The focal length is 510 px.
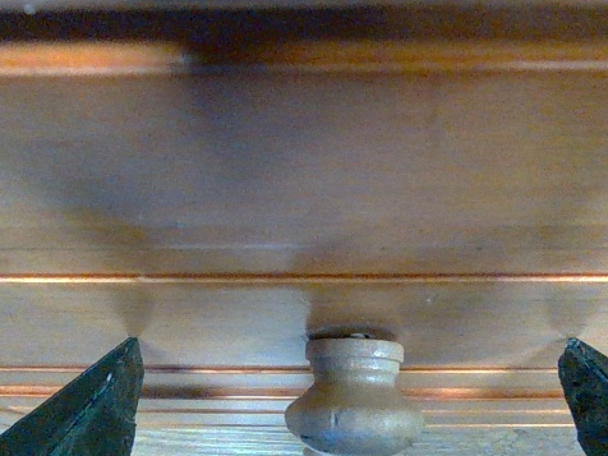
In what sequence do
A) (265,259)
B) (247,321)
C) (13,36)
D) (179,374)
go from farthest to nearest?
(179,374), (247,321), (265,259), (13,36)

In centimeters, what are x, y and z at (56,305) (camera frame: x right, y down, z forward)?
(-4.3, 1.3, 8.6)

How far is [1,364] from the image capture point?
0.404 feet

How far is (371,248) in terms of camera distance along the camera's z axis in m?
0.065

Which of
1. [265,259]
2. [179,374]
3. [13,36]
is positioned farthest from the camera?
[179,374]

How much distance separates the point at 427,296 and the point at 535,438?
1.283 feet

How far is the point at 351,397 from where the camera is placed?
0.292 ft

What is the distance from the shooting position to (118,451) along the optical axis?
3.42 inches

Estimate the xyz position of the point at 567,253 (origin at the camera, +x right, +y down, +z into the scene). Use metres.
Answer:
(0.035, 0.003, 0.067)

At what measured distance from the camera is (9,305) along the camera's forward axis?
0.086 metres

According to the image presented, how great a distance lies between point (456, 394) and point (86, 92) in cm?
13.7

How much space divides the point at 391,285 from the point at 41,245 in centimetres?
4.9

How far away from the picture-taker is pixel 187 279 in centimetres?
7.6

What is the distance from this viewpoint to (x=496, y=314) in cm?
8.9

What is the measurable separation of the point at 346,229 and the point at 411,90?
21mm

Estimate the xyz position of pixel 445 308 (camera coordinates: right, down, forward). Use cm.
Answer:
(2.4, 1.3, 8.5)

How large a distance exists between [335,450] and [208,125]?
65 mm

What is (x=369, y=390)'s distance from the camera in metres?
0.090

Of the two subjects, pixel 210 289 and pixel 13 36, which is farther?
pixel 210 289

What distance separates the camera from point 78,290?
8.1cm

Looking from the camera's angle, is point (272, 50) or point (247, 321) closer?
point (272, 50)

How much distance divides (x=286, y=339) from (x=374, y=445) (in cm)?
2.6

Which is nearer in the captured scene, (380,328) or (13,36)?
(13,36)
